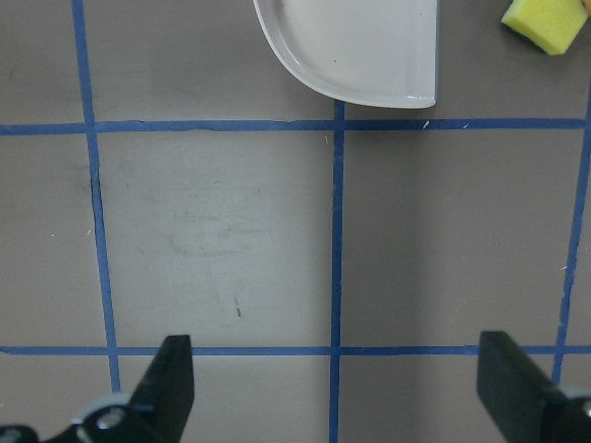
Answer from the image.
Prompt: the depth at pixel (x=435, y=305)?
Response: Around 49.3cm

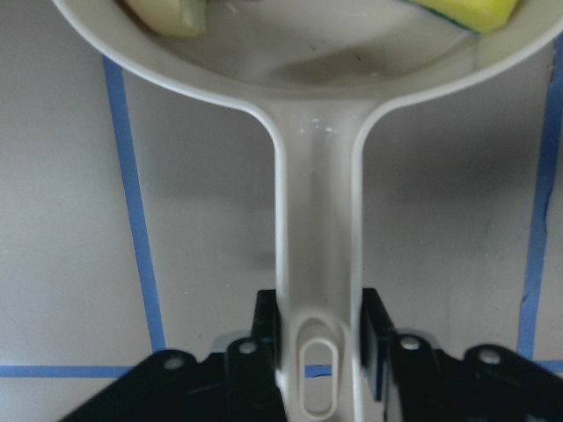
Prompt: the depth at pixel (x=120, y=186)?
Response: Around 24.7cm

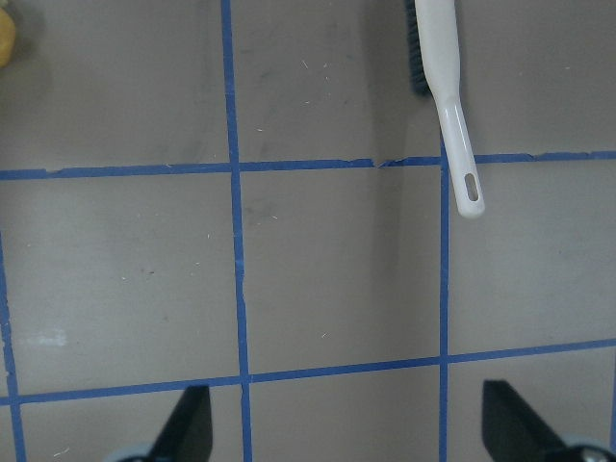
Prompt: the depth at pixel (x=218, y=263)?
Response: Around 49.0cm

